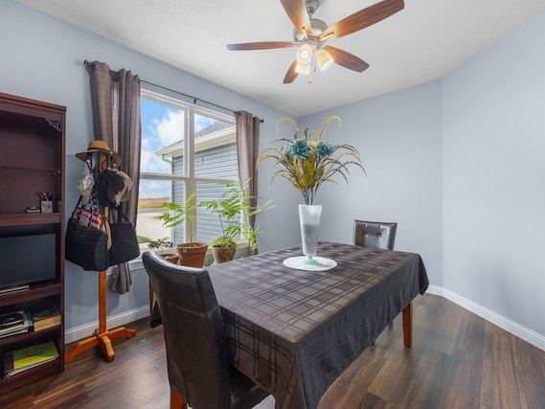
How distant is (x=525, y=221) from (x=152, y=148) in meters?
3.64

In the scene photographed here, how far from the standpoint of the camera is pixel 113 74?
7.35 ft

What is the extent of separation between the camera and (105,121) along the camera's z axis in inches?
84.2

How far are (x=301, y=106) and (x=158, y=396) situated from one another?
389cm

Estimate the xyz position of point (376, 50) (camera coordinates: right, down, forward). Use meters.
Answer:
(1.04, -1.53, 2.39)

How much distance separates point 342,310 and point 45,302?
7.40ft

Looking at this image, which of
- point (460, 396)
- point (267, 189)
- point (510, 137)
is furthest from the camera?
point (267, 189)

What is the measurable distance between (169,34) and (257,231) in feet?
7.73

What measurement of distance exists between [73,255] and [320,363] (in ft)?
6.40

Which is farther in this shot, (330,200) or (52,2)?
(330,200)

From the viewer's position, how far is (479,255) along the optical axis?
255 cm

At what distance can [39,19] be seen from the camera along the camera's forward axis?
192cm

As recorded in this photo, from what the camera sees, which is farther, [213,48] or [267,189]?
[267,189]

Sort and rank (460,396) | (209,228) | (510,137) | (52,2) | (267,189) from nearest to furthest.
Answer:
(460,396)
(52,2)
(510,137)
(209,228)
(267,189)

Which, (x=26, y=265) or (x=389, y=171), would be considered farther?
(x=389, y=171)

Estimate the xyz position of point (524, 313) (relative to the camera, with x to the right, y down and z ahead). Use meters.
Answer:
(2.20, 0.95, 2.09)

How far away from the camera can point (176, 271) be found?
34.3 inches

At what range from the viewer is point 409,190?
10.6 feet

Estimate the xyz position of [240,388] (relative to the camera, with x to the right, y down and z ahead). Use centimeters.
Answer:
(-13, 75, 99)

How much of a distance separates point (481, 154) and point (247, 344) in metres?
2.96

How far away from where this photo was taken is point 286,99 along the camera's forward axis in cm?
363

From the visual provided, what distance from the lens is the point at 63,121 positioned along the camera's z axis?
1730 millimetres

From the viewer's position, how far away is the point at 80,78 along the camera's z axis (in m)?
2.11
